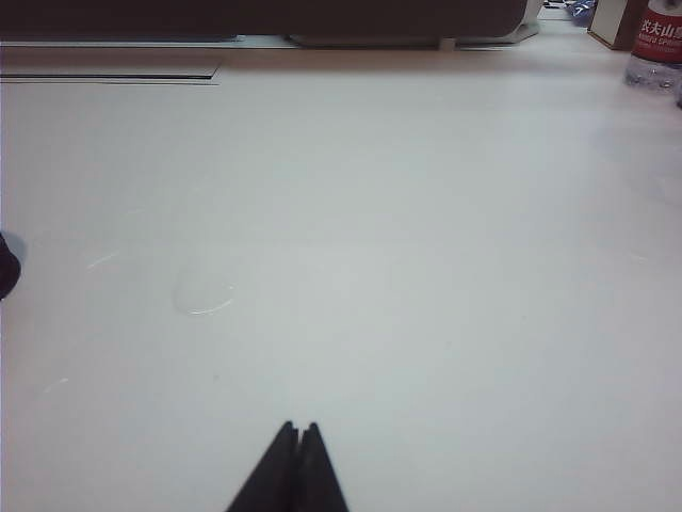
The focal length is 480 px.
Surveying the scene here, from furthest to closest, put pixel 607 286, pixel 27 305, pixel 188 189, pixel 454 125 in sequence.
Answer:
pixel 454 125 → pixel 188 189 → pixel 607 286 → pixel 27 305

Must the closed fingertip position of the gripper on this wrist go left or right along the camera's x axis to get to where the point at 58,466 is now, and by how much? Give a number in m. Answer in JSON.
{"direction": "left", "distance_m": 0.119}

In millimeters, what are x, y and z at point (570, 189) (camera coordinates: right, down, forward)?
(190, -55, 414)

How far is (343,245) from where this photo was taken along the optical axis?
1.137 feet

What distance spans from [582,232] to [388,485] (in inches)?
9.85

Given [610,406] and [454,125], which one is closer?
[610,406]

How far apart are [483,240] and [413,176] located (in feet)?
0.337

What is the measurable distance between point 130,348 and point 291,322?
89 millimetres

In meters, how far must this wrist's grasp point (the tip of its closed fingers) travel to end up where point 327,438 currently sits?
0.141

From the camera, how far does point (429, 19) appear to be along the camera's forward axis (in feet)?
2.320

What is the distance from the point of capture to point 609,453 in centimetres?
22.5

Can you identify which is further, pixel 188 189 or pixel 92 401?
pixel 188 189

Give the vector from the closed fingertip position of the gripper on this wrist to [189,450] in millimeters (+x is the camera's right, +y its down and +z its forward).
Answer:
(-63, 52, 127)

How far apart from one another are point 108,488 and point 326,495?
17.4 cm

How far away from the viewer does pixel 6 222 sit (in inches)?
14.25

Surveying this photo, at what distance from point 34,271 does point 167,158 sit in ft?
0.547

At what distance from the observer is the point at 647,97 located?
59.1 cm

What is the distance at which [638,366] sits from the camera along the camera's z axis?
26.5 centimetres

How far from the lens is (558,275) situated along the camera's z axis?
0.324 metres

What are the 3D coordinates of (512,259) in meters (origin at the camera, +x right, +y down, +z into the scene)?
(0.114, 0.004, 0.337)

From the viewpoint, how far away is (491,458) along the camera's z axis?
222mm

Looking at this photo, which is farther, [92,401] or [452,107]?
[452,107]

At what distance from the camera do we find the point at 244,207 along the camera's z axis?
384 mm

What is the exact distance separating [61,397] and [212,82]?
0.462 metres

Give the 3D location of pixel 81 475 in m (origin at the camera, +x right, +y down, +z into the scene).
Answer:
(-0.116, 0.096, 0.212)

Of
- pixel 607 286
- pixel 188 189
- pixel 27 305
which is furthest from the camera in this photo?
pixel 188 189

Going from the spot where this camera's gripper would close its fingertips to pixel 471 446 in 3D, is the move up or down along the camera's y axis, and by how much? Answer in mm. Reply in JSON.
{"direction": "down", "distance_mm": 52}
